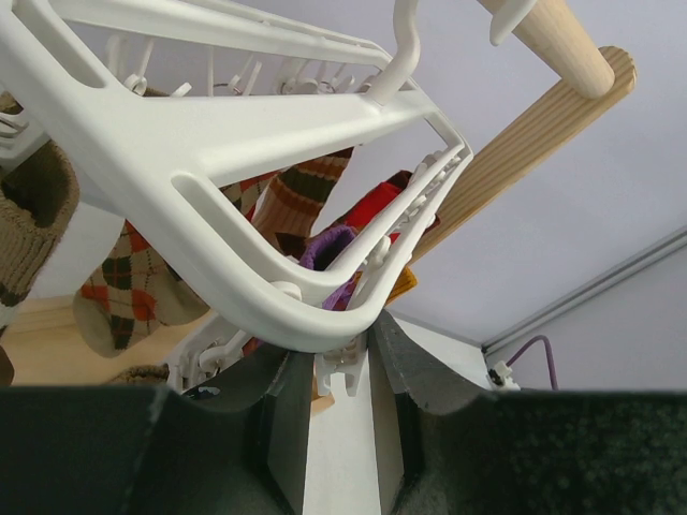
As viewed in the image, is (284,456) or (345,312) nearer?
(284,456)

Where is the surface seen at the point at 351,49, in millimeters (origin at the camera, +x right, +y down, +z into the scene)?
(4, -141, 275)

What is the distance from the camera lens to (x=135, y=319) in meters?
0.350

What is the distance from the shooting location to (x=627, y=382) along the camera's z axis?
0.869 metres

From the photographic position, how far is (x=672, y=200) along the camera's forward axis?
2.541ft

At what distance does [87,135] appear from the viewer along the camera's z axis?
0.084 meters

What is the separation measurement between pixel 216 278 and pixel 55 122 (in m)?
0.046

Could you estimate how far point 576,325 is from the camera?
3.302 ft

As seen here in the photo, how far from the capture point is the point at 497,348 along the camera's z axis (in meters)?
1.158

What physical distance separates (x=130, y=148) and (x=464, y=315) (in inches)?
40.01

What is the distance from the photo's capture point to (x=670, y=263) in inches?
34.66

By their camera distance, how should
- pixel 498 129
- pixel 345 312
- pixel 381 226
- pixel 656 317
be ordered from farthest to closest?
pixel 656 317 > pixel 498 129 > pixel 381 226 > pixel 345 312

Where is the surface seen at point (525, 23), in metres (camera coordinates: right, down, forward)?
(0.091, -0.123, 0.212)

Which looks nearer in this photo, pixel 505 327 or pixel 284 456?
pixel 284 456

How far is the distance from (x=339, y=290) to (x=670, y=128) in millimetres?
759

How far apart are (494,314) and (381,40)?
73.3cm

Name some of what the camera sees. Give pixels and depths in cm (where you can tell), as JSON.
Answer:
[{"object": "small clip", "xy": [334, 368]}, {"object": "white plastic barred hanger", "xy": [161, 161]}, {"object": "round wooden rail", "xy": [558, 37], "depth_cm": 23.8}]

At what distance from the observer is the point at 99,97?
8.9cm
